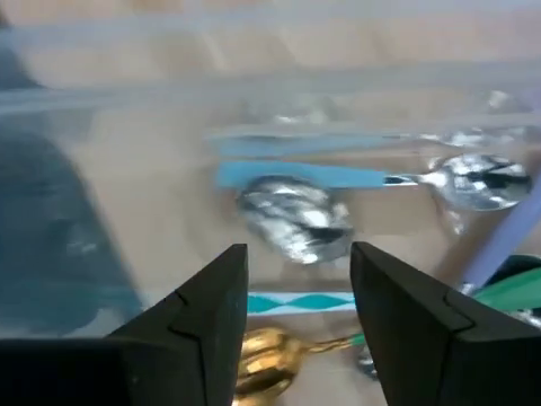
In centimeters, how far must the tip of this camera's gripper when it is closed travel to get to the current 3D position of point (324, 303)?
11.0

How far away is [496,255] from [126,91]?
23.4 centimetres

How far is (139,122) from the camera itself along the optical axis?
0.228 meters

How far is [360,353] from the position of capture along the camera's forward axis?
0.220m

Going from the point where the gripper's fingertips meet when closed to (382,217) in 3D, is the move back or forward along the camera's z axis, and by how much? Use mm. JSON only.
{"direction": "forward", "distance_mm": 106}

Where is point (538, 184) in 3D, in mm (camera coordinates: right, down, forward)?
(149, -10, 201)

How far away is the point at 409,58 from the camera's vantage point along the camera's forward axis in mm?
207

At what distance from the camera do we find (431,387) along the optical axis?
69mm

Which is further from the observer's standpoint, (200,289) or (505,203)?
(505,203)

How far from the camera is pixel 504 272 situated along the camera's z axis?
195 mm

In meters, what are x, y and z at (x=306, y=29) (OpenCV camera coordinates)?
(0.020, -0.099, 0.209)

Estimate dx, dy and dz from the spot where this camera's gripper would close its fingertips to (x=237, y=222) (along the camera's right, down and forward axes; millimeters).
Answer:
(-32, -6, 120)

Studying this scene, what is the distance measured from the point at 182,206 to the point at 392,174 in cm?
13.1

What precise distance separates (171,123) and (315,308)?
5.51 inches

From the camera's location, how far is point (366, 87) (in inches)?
8.35

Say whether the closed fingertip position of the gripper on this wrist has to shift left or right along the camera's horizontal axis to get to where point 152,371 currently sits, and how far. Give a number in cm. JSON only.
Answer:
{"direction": "left", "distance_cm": 2.5}

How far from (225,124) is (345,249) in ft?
0.338

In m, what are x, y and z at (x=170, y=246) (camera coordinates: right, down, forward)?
(-0.064, 0.028, 0.238)

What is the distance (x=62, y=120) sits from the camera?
0.233 m

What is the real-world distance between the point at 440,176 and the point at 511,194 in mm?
39

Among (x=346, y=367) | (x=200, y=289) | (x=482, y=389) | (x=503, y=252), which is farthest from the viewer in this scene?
(x=346, y=367)

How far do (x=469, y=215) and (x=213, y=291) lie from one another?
0.600ft

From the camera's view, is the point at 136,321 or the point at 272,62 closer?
the point at 136,321

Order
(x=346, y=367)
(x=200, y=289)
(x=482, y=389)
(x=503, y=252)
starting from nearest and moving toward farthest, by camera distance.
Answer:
(x=482, y=389), (x=200, y=289), (x=503, y=252), (x=346, y=367)

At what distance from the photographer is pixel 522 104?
0.206 m

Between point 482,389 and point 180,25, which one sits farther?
point 180,25

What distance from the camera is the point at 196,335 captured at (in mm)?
59
